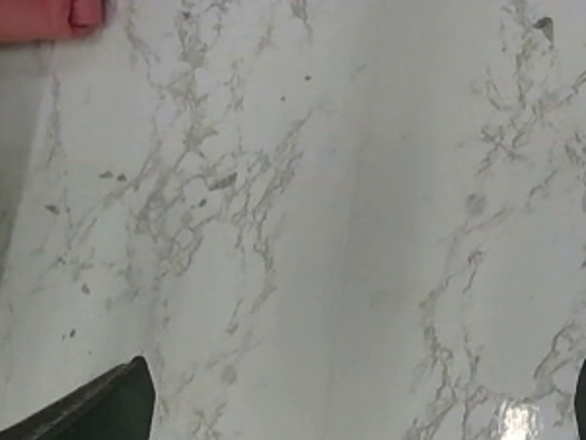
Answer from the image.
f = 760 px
the folded pink t-shirt @ (24,6) observed depth ... 67.2 centimetres
pixel (4,368) compared to pixel (386,291), nearer ... pixel (386,291)
depth margin pixel (119,220) over pixel (425,16) ... 12.2 centimetres
pixel (92,18) vs pixel (125,380) nearer camera ... pixel (125,380)
distance pixel (4,368) to the folded pink t-shirt @ (24,6) ... 30.1 centimetres
sensor-to-pixel (102,32) distance ... 67.8 centimetres
